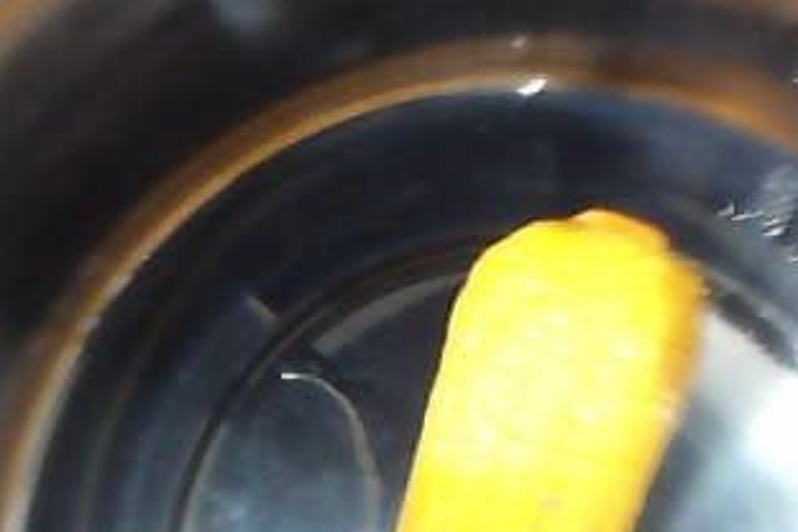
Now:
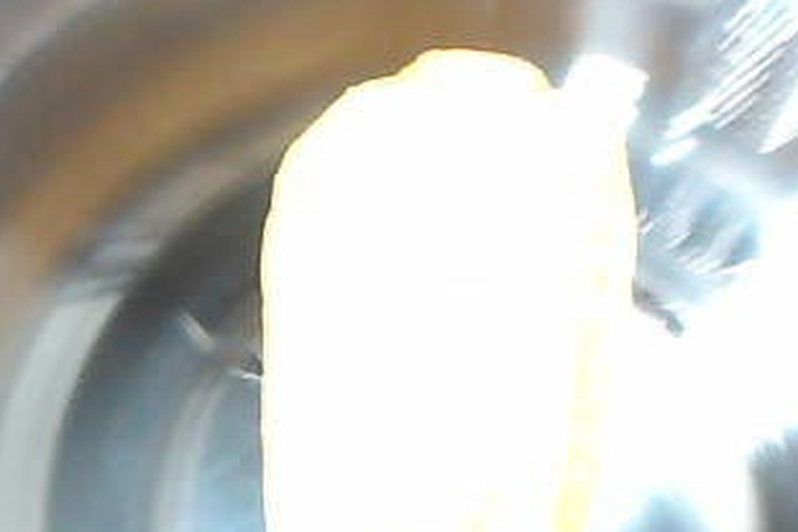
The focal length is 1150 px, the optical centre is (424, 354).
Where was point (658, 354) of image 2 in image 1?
[756, 375]
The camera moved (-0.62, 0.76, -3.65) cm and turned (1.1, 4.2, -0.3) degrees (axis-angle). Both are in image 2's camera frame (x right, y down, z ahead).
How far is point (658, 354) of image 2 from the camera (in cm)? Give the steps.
Match in image 1: (756, 375)
Lens distortion: small
Corrected for the turn = (756, 375) rotated by (-1.1, -4.2, 0.3) degrees = (666, 398)
Parallax in y = 398 - 354 = 44 px
Pixels from centre = 398 - 354 = 44 px
Depth = (focal length * move down - pixels from centre * move ahead) / parallax = (1150 * 0.76 - 44 * (-3.65)) / 44 = (874 - (-160.6)) / 44 = 1034.6 / 44 = 23.5 cm
